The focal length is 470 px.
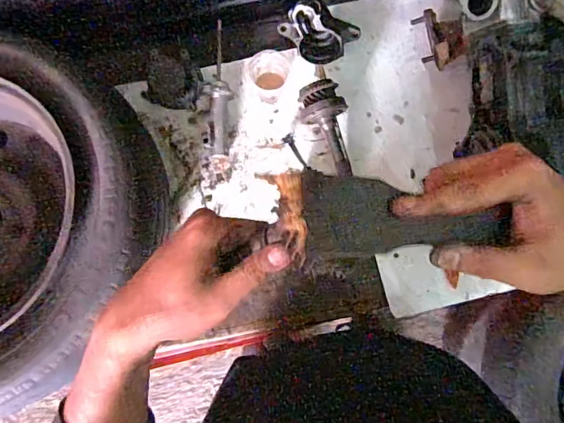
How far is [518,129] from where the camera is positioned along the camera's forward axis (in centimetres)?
59.2

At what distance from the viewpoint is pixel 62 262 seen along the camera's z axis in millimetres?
604

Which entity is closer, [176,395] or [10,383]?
[10,383]

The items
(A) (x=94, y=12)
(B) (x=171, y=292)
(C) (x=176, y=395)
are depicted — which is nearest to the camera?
(B) (x=171, y=292)

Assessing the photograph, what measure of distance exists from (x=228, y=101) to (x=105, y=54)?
0.677ft

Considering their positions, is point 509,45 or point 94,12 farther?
point 94,12

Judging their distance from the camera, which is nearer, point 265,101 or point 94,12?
point 94,12

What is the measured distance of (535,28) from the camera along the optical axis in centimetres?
55.1

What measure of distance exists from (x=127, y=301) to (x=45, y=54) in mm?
487

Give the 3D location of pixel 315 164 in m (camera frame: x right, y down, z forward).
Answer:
(0.057, -0.080, 0.805)

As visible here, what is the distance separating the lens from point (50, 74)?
2.157 ft

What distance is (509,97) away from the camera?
0.586m

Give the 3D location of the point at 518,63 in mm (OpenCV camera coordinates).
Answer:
(290, -181, 567)

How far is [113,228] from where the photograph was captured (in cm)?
62.1

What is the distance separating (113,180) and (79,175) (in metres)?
0.045

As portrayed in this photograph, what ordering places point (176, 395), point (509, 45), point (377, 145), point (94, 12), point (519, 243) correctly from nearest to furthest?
point (519, 243)
point (509, 45)
point (94, 12)
point (377, 145)
point (176, 395)

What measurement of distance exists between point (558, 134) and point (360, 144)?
0.310 metres

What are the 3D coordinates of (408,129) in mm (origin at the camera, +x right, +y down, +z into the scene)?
(219, -142, 810)

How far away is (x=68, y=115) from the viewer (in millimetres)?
645

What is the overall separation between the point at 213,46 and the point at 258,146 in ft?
0.611

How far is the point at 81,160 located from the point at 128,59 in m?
0.194

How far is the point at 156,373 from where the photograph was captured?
4.438 feet

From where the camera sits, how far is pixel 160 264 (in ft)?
1.050
